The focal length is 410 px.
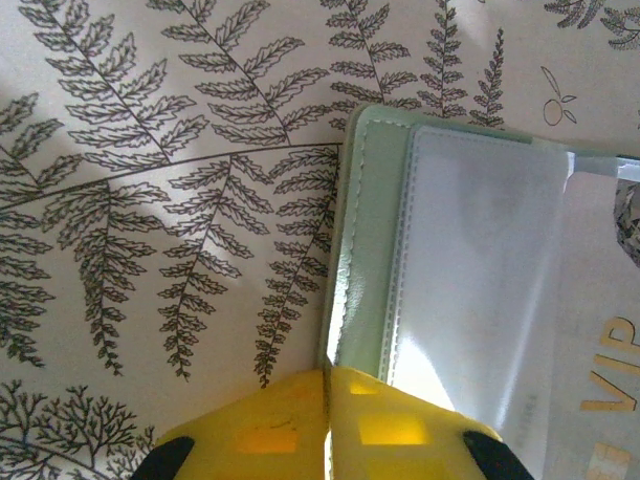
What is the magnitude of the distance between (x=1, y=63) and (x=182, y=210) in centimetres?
3.6

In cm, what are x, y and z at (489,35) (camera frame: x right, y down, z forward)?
(4.6, -5.5, 10.9)

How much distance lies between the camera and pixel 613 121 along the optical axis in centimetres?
13.6

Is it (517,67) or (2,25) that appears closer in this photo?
(2,25)

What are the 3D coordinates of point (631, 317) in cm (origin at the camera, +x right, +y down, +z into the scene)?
(8.7, 2.1, 11.2)

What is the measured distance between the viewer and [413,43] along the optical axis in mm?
98

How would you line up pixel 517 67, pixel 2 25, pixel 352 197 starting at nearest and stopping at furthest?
pixel 2 25 → pixel 352 197 → pixel 517 67

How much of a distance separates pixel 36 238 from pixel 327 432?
60 millimetres

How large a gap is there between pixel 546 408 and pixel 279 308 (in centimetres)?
8.4

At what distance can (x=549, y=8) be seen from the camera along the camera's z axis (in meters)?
0.12

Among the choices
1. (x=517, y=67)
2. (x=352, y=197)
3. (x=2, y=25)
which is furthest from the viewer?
(x=517, y=67)

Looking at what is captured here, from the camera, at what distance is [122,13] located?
0.07m

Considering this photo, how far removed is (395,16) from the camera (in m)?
0.10

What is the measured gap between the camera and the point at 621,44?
13.4cm

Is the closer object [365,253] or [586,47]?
[365,253]

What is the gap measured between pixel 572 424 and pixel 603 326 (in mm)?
29

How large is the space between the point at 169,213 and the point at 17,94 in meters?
0.03

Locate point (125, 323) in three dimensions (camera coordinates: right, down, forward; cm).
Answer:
(-3.7, 1.6, 7.6)

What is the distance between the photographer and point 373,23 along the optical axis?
9.3 cm

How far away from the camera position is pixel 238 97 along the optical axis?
0.08 meters

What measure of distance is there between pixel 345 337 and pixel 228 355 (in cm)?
2.6

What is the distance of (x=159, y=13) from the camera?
74mm

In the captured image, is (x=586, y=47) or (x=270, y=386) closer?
(x=270, y=386)
